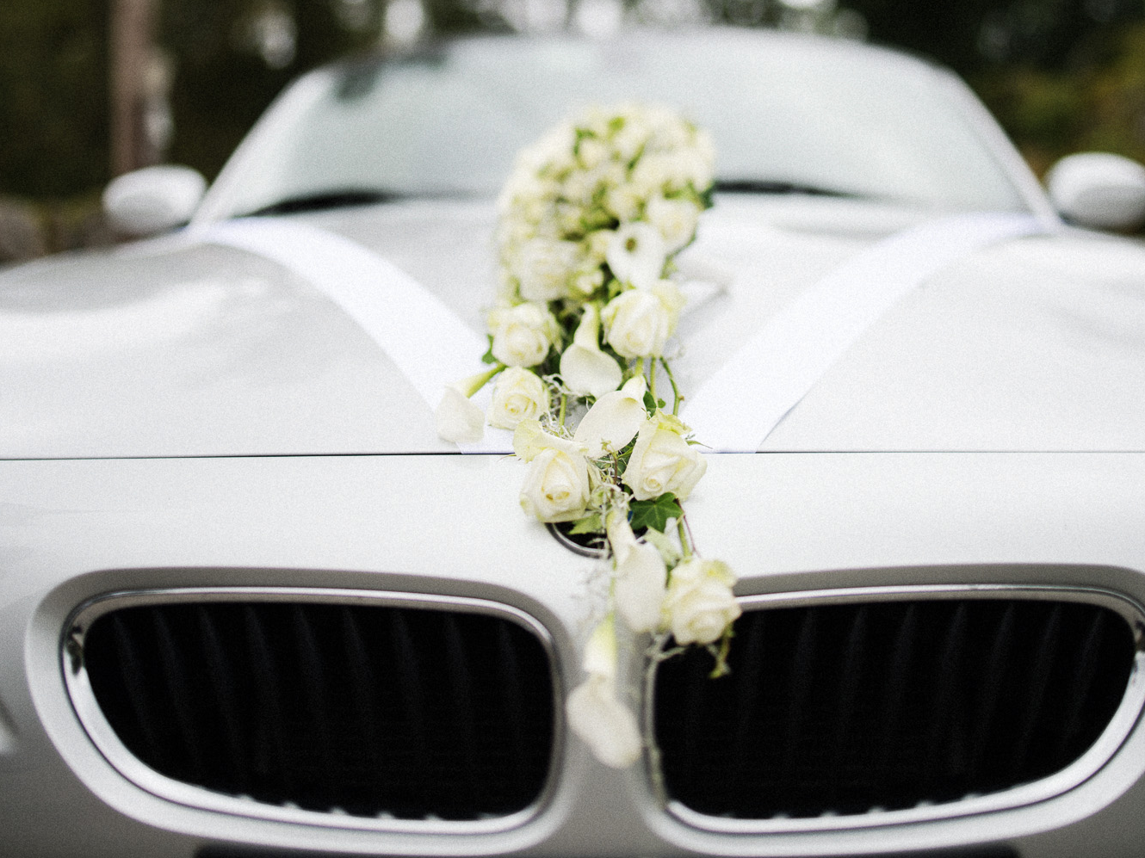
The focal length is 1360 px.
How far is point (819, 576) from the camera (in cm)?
107.0
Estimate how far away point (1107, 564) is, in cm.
107.9
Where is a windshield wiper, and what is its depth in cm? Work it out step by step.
Location: (329, 200)
Edges: (243, 215), (419, 194)
Span in pixels = √((419 - 243)² + (215 - 194)²) = 177 px
Actual span ≈ 24.2 cm
Distance from the camera = focal length × actual span / span in pixels = 1360 × 24.2 / 177 = 185.9 cm
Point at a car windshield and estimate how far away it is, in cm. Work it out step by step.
Location: (541, 84)
Edges: (263, 123), (974, 123)
Span in pixels = 974 - 263 = 711 px
Actual span ≈ 105.1 cm
Distance from the camera = focal length × actual span / span in pixels = 1360 × 105.1 / 711 = 201.0 cm
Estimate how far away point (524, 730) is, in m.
1.115
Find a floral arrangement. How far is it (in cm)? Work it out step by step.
Location: (607, 384)
Edges: (586, 110), (633, 762)
Span in pixels = √((633 - 586)² + (762 - 110)²) = 654 px
Actual span ≈ 55.6 cm
Distance from the camera = focal length × actual span / span in pixels = 1360 × 55.6 / 654 = 115.6 cm
